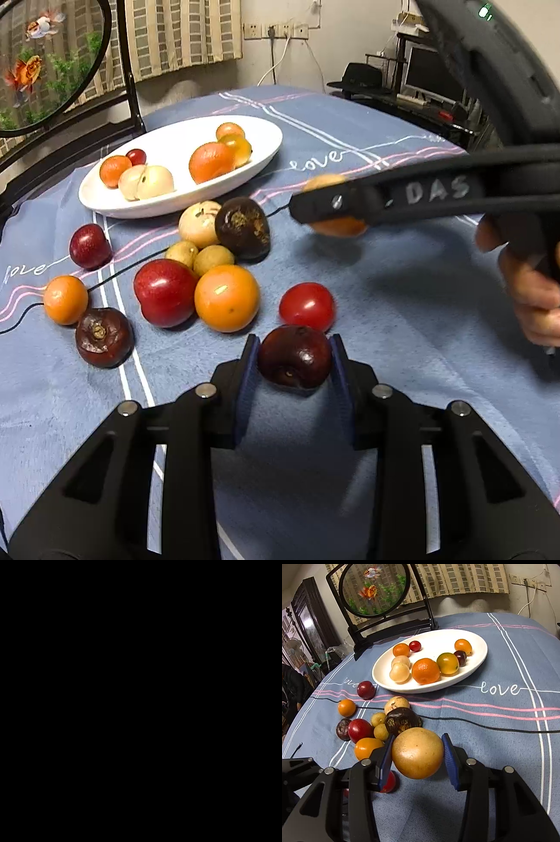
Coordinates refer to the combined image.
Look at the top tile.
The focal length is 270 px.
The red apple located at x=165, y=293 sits 0.137 m from the camera.
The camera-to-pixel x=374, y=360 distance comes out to 0.136 m.
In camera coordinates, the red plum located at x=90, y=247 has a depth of 0.178 m.
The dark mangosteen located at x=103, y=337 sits 0.135 m from the camera.
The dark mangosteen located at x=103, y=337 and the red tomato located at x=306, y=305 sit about 0.126 m from each other.
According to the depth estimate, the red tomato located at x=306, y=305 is 0.139 m from the camera.
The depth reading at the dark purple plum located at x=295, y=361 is 0.107 m.
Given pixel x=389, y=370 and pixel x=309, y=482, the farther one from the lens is pixel x=389, y=370.
